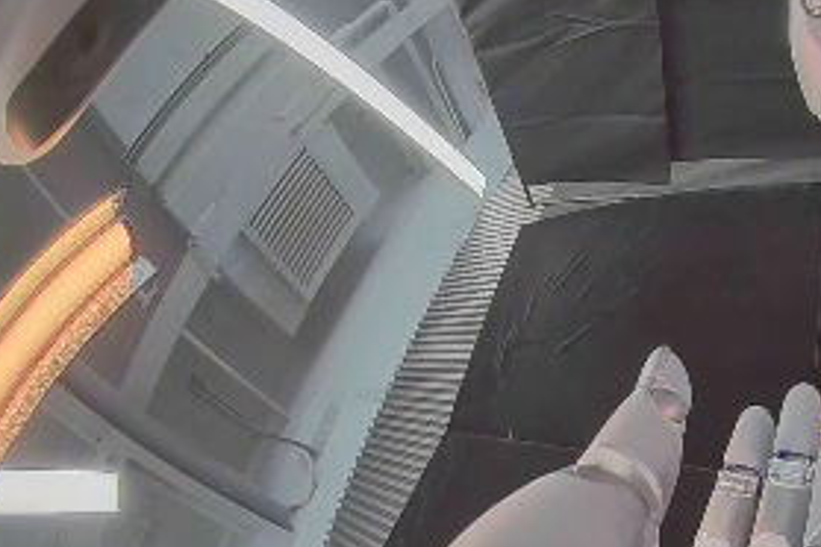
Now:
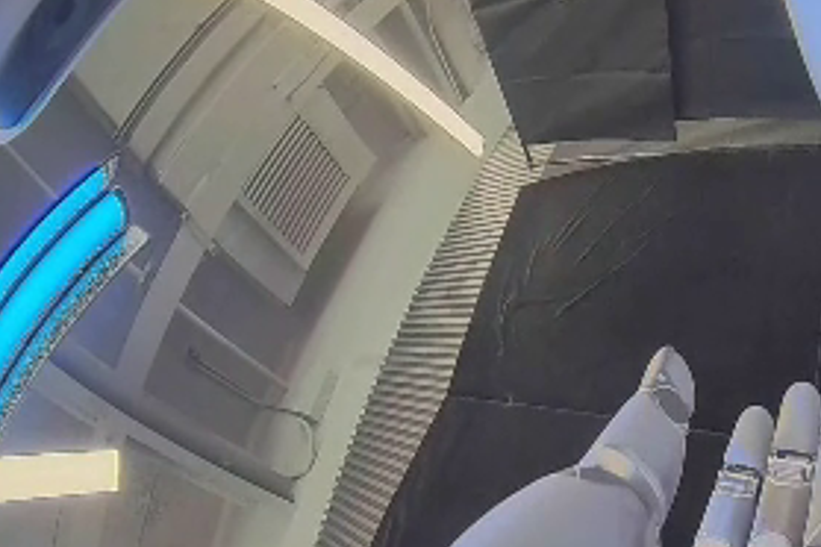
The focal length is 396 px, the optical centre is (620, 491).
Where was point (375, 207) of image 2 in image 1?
[378, 242]
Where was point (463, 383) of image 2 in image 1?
[463, 419]
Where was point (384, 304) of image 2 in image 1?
[385, 338]
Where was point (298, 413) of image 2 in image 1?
[299, 443]
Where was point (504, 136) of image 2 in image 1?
[506, 174]
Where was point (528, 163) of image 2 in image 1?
[528, 201]
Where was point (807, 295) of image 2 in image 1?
[801, 332]
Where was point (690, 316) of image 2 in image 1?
[685, 354]
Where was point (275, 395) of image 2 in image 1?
[276, 424]
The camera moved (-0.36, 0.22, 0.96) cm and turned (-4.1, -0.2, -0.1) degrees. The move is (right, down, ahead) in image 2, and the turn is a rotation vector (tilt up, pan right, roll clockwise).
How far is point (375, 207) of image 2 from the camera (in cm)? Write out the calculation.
Match in image 1: (378, 242)
Lens distortion: too large to triangulate
Depth ≈ 186.0 cm
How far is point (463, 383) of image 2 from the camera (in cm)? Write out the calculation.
Match in image 1: (463, 419)
Lens distortion: too large to triangulate
Depth ≈ 109.9 cm
